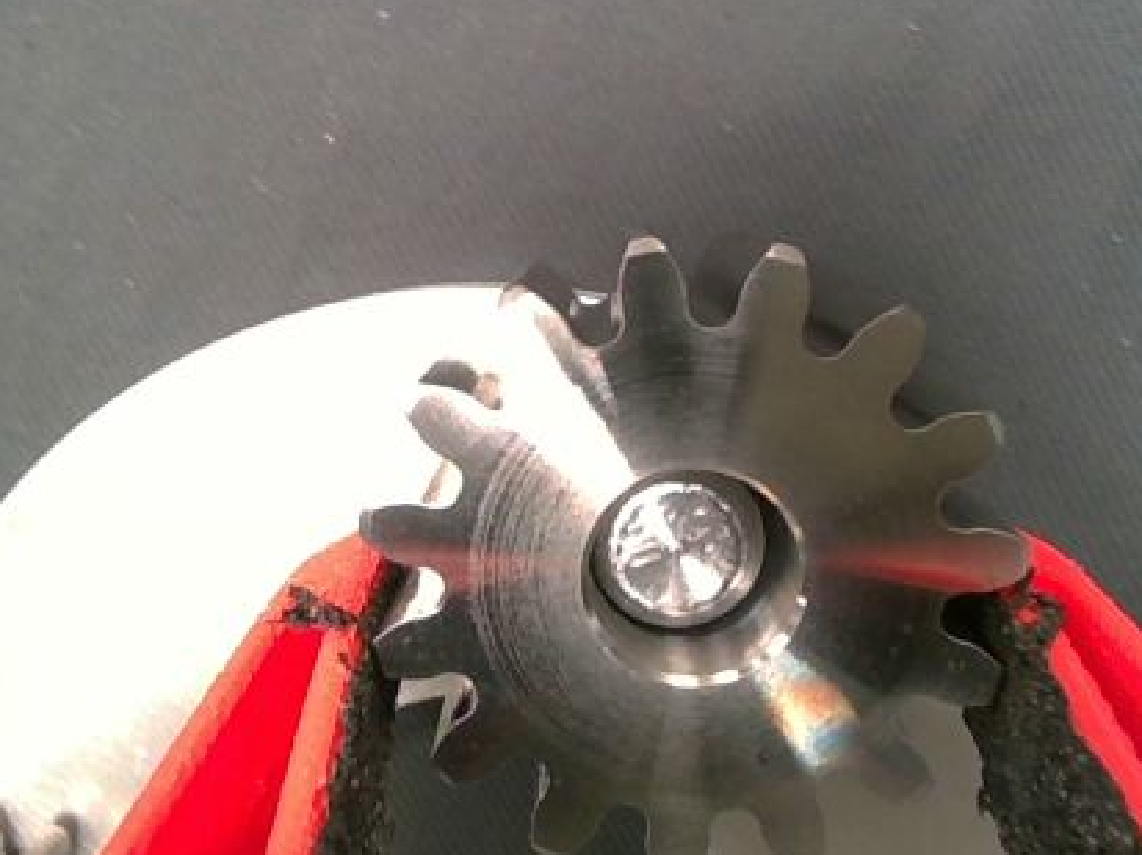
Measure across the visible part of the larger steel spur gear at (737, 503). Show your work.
True span ≈ 4.3 cm
Edge pixels: (531, 753), (898, 310)
Apparent span = sqrt((898 - 531)^2 + (753 - 310)^2) = 575 px
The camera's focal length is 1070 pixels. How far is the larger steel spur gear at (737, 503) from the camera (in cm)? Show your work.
Depth = focal length * true span / apparent span = 1070 * 4.3 / 575 = 8.0 cm
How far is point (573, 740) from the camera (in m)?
0.078
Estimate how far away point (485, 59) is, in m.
0.111
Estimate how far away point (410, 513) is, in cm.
7.8
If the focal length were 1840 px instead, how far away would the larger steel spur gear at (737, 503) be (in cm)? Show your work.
Depth = focal length * true span / apparent span = 1840 * 4.3 / 575 = 13.8 cm
